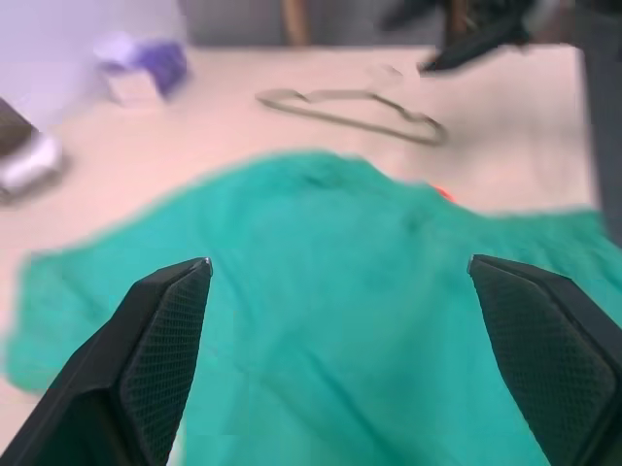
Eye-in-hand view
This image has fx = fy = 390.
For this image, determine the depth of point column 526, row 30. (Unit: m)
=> Close to 0.260 metres.
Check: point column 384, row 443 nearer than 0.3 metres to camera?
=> Yes.
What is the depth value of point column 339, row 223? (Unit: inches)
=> I'd estimate 12.5 inches.
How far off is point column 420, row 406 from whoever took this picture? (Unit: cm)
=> Roughly 21.4 centimetres.
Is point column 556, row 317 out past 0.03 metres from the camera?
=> Yes.
